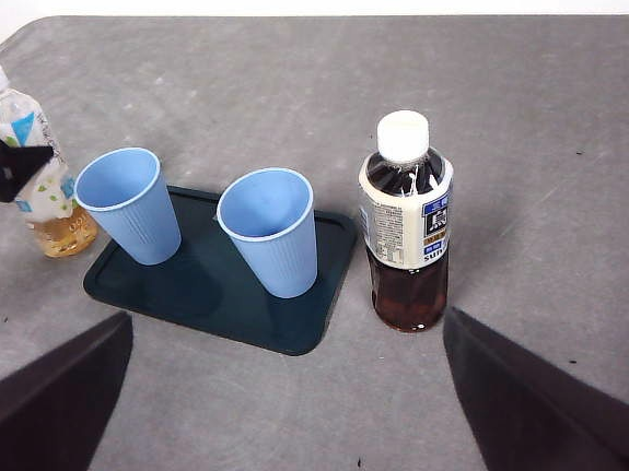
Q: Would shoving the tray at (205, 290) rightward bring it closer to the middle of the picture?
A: yes
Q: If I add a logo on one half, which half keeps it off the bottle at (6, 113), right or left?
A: right
